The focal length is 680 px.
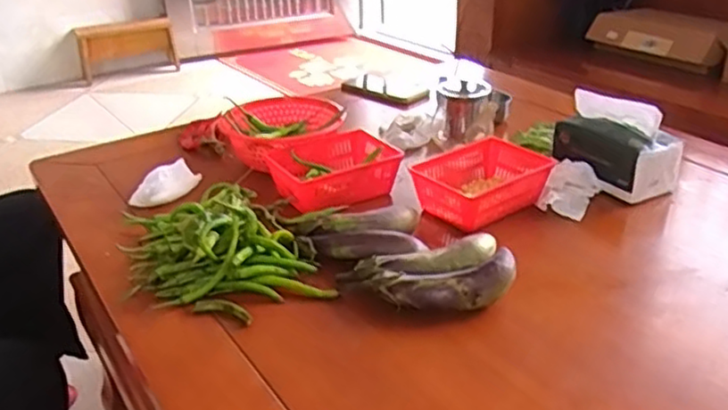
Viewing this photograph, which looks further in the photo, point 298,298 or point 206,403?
point 298,298

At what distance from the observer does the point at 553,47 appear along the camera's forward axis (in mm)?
2035

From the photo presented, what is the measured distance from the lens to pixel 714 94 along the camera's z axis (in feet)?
5.472

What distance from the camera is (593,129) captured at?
90.3 centimetres

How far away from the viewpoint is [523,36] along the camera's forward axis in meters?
2.054

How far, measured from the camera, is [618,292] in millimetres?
705

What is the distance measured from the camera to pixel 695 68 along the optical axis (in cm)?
171.2

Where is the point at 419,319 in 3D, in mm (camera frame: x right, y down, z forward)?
(54, 111, 654)

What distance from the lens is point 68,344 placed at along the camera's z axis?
1184 millimetres

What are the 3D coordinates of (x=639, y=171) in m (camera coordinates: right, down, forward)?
(0.338, -0.041, 0.830)

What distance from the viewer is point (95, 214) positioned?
86.3 centimetres

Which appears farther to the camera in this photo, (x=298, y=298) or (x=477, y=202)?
(x=477, y=202)

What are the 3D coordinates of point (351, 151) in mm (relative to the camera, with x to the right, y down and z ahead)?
(-17, -75, 952)

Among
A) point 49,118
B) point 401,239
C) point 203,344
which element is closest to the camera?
point 203,344

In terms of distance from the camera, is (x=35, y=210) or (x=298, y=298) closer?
(x=298, y=298)

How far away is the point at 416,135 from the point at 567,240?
35.6 centimetres

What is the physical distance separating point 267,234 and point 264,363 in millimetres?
166

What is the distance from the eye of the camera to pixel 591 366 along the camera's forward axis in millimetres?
604

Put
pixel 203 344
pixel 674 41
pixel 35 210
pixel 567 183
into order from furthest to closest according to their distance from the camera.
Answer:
pixel 674 41 → pixel 35 210 → pixel 567 183 → pixel 203 344

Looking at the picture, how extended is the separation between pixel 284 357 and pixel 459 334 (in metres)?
0.166

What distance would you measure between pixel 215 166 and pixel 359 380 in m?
0.531

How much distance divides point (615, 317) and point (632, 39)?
1.381 meters

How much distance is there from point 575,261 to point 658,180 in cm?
20.2
